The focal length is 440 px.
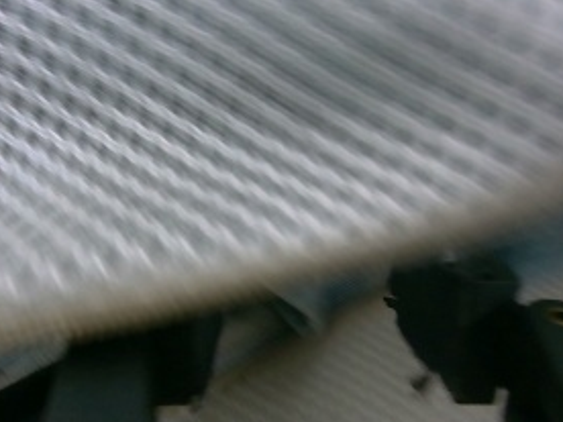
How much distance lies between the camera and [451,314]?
0.244 feet

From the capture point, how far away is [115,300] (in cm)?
6.7

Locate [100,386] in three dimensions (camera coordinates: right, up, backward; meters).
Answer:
(-0.023, -0.023, -0.057)

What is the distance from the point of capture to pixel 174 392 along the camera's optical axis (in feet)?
0.236

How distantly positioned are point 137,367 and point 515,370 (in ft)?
0.184

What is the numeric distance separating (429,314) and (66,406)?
0.061 m

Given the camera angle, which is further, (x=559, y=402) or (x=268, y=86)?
(x=268, y=86)

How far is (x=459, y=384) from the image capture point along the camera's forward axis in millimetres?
72

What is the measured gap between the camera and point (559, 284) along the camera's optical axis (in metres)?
0.152

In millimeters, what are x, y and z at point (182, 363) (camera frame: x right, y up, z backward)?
(-16, -25, -71)

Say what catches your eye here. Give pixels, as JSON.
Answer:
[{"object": "bag", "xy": [249, 149]}]

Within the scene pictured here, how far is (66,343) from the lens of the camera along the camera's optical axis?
0.066 m

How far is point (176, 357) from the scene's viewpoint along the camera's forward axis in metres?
0.071

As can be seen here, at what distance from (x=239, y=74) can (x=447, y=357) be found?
6.1 cm

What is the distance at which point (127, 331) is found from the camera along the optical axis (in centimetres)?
6.9

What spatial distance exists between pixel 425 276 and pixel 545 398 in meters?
0.029
